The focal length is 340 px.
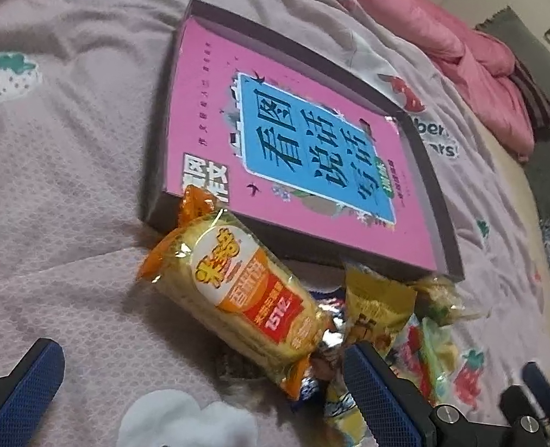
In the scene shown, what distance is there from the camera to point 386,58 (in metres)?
0.49

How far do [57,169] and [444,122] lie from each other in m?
0.60

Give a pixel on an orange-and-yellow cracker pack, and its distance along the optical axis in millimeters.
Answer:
(242,296), 136 millimeters

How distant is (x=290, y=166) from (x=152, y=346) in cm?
16.6

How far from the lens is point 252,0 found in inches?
13.91

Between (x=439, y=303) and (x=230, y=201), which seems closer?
(x=230, y=201)

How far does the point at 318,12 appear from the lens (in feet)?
1.35

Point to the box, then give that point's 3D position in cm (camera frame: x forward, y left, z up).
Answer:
[439,205], at (34.9, -18.8, 2.2)

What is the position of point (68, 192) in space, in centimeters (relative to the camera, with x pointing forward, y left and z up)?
(14.3, 10.1, 1.7)

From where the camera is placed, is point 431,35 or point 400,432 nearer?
point 400,432

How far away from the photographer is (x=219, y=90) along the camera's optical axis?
250 millimetres

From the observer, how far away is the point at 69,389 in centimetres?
10.9

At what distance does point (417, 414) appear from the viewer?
7.1 cm

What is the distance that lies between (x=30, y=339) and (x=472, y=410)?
0.38m

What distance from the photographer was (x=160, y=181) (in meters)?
0.15

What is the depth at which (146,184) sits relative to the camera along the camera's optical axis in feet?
0.58

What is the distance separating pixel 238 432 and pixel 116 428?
64mm

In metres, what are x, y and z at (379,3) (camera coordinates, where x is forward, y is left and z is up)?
(0.652, -0.275, 0.520)

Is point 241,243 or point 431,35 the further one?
point 431,35
